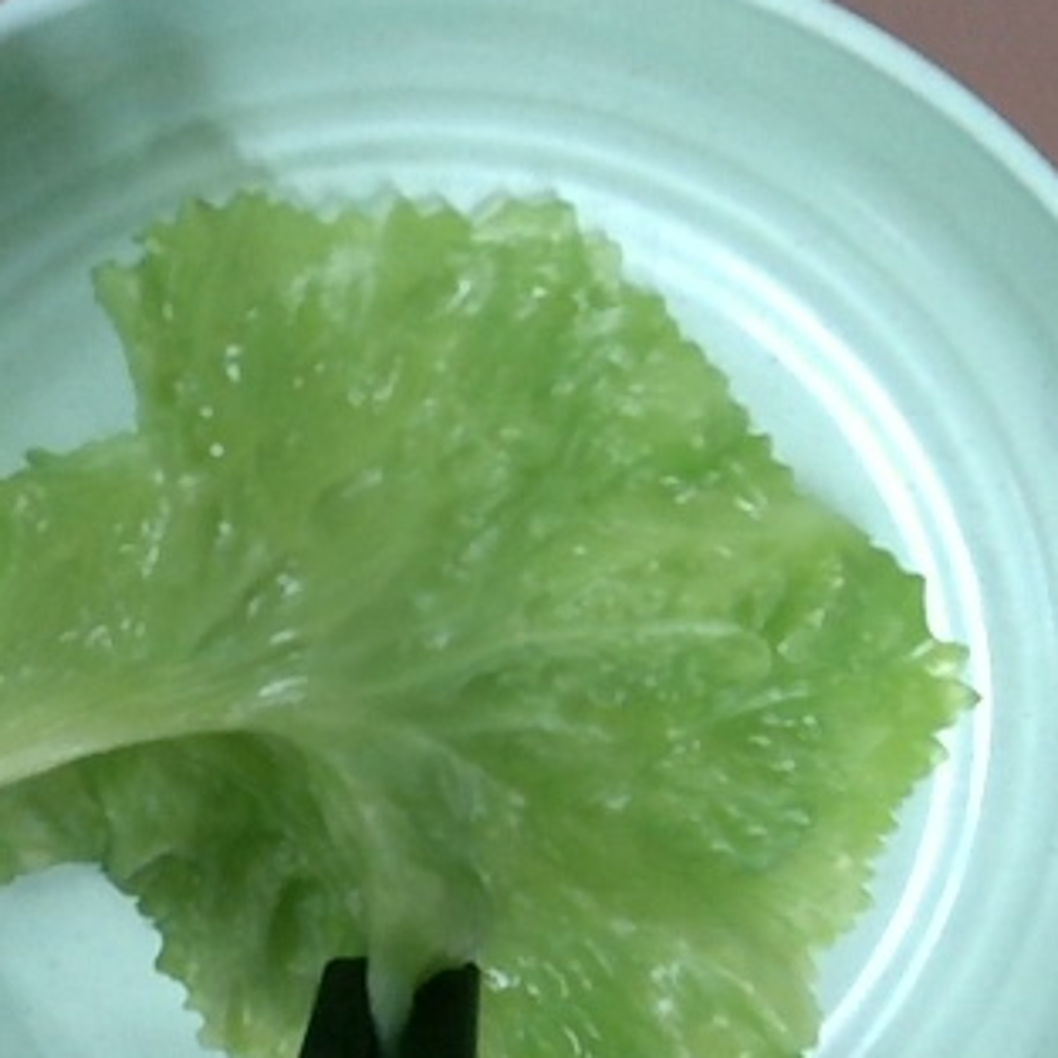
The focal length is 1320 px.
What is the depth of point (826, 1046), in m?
0.180
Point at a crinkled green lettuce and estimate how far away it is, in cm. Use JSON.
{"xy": [444, 643], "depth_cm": 14.5}
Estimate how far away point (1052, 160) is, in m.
0.168
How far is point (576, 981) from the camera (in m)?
0.150
